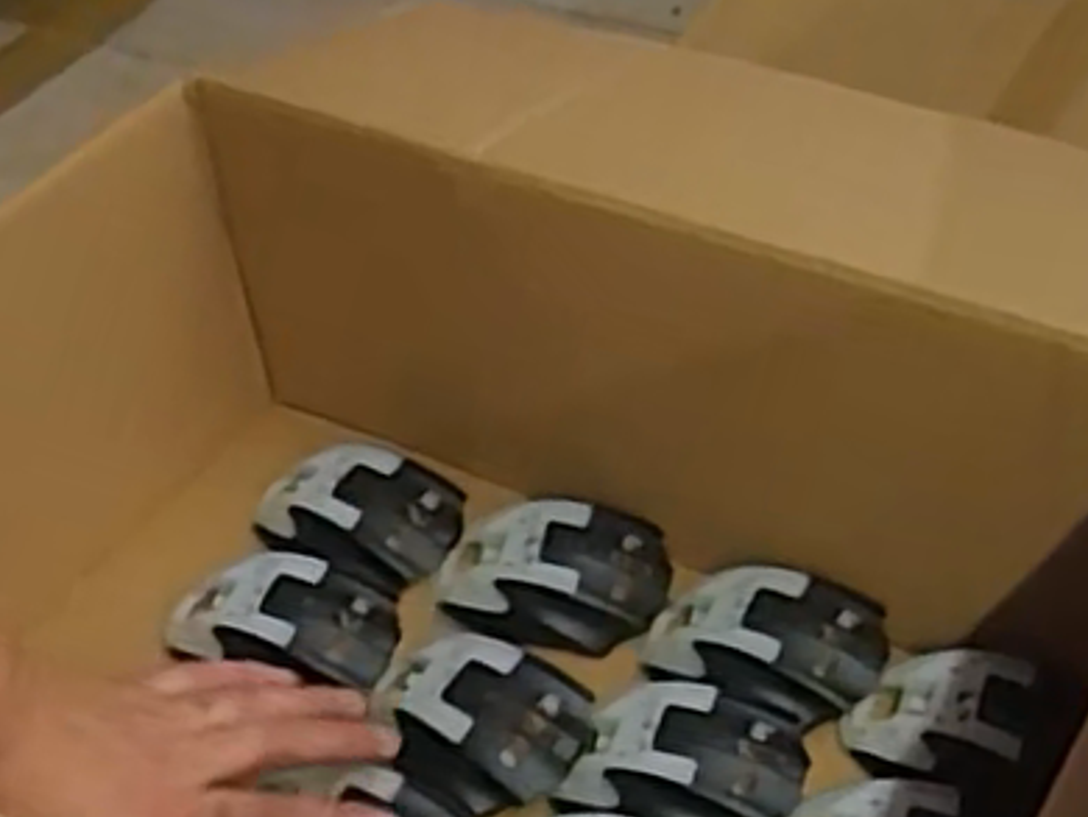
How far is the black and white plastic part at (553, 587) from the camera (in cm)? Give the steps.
Endpoints: (436, 580), (672, 580)
True span ≈ 11.6 cm
Span in the image = 672 − 436 = 236 px
Focal length ≈ 1620 px
Distance from the camera = focal length × true span ÷ span in the image = 1620 × 11.6 ÷ 236 = 79.6 cm
